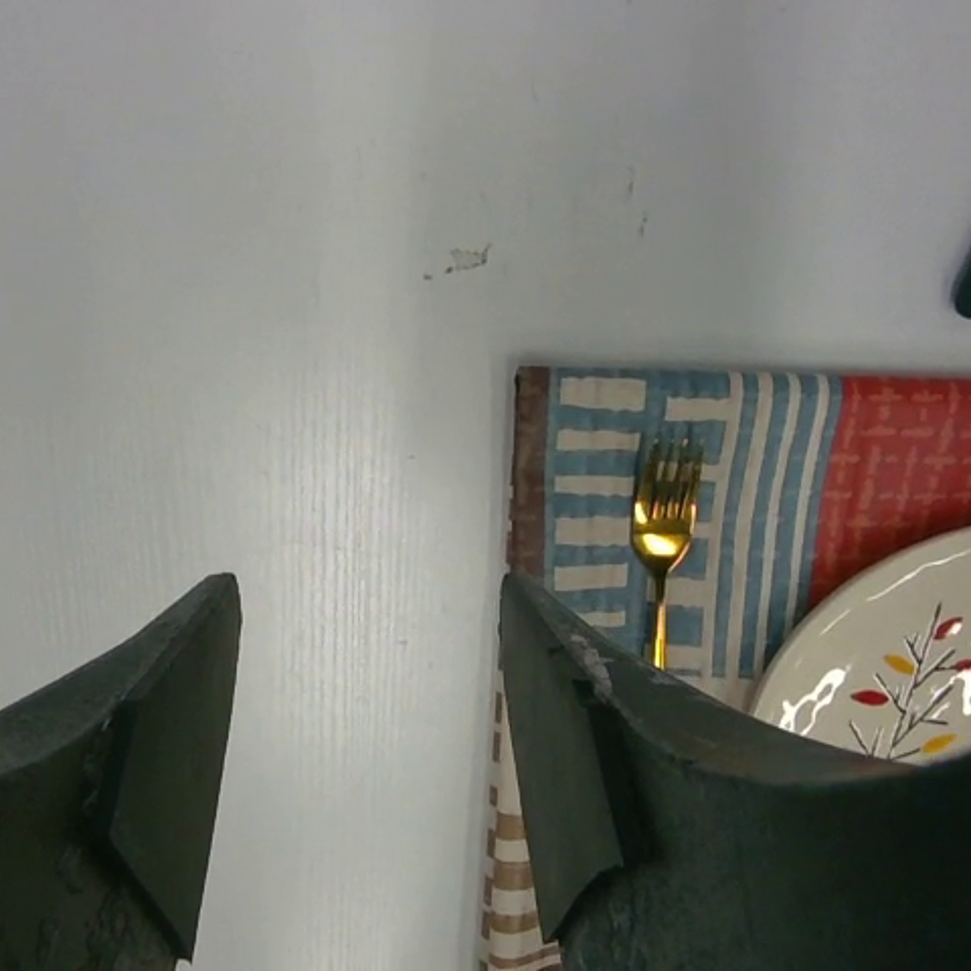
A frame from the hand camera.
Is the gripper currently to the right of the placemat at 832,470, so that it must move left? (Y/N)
N
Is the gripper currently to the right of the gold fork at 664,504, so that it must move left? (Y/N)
N
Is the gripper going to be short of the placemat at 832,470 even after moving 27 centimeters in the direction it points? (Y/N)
N
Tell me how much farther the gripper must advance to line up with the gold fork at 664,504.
11.2 centimeters
